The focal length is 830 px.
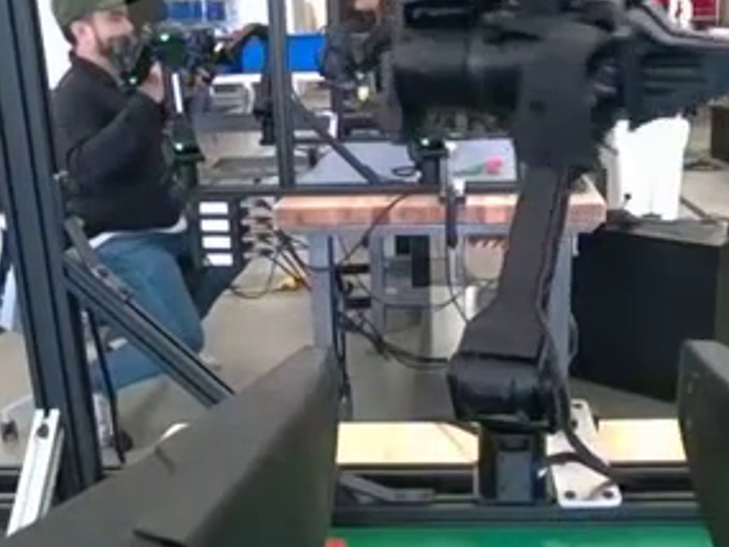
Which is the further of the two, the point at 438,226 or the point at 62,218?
the point at 438,226

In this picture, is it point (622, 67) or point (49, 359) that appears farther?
point (49, 359)

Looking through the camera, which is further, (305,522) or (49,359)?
(49,359)

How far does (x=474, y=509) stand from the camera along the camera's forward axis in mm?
674

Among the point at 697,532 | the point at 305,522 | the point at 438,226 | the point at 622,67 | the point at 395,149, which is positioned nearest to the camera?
the point at 305,522

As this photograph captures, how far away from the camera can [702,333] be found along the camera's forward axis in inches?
101.16

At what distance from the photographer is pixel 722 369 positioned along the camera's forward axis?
93 mm

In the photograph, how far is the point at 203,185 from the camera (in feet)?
6.986

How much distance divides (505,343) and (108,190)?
1809 mm

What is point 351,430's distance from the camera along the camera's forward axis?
83.1 cm

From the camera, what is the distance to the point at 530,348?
2.084ft

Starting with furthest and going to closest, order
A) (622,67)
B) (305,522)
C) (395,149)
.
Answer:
(395,149) > (622,67) > (305,522)

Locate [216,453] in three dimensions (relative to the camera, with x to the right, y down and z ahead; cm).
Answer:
(-1.3, 1.6, 7.5)

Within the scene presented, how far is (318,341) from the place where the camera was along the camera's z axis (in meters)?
2.169

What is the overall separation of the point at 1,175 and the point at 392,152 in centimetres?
172.2

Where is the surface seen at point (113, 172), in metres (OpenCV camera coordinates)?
(-0.655, -0.269, 2.217)

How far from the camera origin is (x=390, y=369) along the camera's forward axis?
8.747ft

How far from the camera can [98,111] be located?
86.25 inches

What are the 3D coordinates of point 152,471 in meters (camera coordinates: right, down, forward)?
(-0.018, 0.017, 0.072)

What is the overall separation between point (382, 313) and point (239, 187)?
111.3 cm

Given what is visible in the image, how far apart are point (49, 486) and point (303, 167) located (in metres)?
1.619

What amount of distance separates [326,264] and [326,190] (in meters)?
0.189

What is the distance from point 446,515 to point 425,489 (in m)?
0.047
